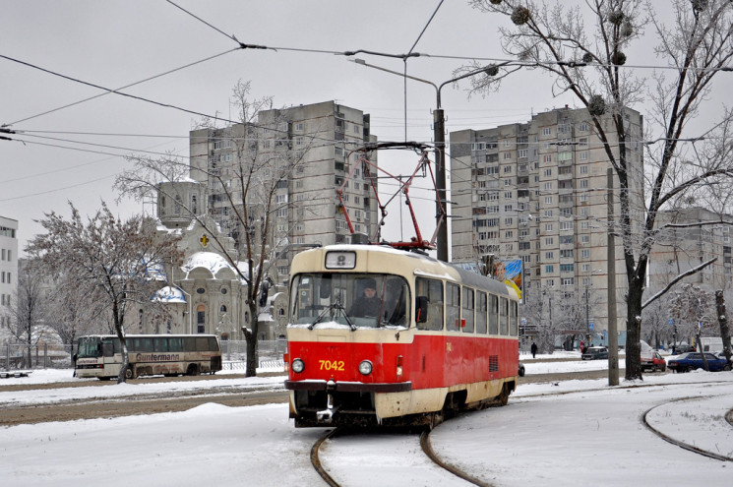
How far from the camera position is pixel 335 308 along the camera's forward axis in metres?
14.1

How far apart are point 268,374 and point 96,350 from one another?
29.4 ft

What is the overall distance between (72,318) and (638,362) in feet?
112

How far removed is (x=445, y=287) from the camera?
52.1ft

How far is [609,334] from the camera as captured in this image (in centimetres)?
3053

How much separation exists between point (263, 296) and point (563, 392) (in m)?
12.1

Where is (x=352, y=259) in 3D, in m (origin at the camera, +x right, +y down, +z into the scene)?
(-0.21, 0.24, 14.27)

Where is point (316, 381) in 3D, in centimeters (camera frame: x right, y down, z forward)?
(-76, 208, 1384)

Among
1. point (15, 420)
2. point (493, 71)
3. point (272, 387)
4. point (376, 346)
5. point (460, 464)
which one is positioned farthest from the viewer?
point (272, 387)

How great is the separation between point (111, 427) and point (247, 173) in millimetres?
24117

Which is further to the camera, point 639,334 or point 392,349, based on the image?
point 639,334

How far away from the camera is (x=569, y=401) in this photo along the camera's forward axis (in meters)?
21.6

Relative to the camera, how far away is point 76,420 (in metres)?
19.6

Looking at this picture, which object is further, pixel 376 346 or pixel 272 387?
pixel 272 387

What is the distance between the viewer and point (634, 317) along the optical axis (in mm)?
32281

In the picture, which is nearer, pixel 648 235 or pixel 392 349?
pixel 392 349

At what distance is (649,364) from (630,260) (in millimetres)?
23749

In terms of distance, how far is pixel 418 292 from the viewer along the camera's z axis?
48.2ft

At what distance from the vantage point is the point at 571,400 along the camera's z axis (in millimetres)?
22047

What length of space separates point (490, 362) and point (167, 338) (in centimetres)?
3351

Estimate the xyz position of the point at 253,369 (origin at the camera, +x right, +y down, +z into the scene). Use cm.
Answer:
(-542, 603, 4397)

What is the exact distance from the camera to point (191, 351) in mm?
51406

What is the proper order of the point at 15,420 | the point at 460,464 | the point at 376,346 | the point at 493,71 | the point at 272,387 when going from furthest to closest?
the point at 272,387
the point at 493,71
the point at 15,420
the point at 376,346
the point at 460,464
